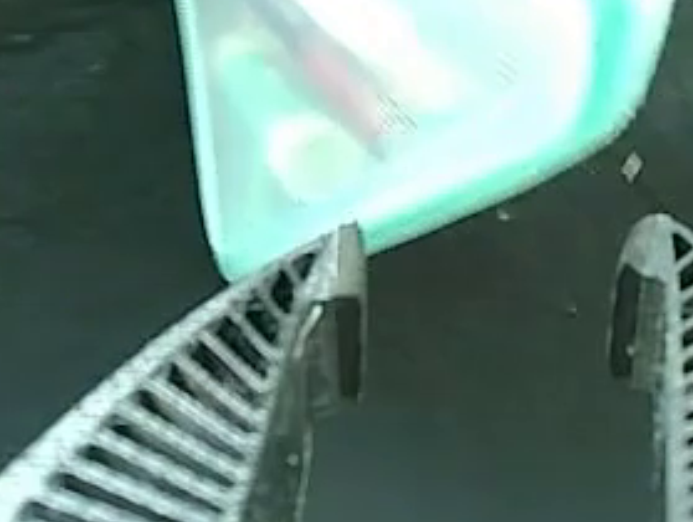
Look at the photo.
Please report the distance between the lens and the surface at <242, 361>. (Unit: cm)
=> I'd estimate 11.5 centimeters.
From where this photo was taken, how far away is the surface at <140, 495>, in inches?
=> Its depth is about 3.8 inches.
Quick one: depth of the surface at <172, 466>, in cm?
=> Roughly 10.0 centimeters from the viewpoint.
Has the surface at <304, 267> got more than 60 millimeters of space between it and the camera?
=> Yep.
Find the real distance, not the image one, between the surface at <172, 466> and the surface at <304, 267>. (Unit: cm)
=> Around 4.0 centimeters.
